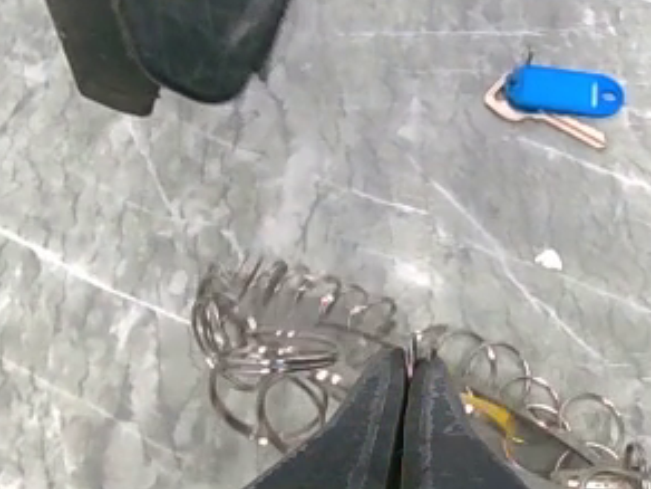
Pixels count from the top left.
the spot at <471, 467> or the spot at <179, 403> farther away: spot at <179, 403>
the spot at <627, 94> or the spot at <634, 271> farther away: spot at <627, 94>
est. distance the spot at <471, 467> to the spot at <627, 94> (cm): 28.8
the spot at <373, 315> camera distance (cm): 30.4
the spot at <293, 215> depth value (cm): 33.4
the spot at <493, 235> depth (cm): 31.7
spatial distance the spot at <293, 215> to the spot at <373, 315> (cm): 5.5
